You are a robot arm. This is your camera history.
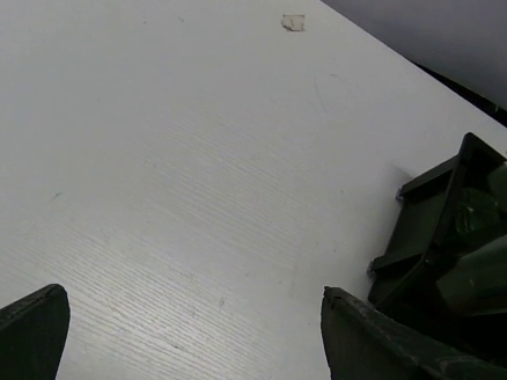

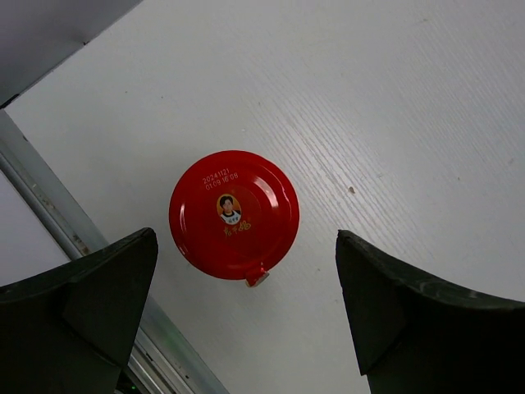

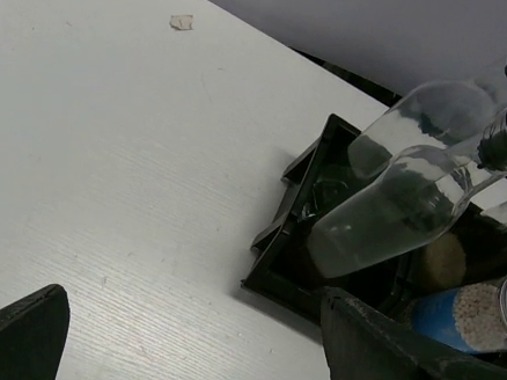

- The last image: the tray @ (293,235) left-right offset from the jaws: Right: 75 mm
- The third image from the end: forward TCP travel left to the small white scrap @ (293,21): 401 mm
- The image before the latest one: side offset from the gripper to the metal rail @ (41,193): Left: 194 mm
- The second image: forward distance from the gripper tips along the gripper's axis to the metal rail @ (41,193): 109 mm
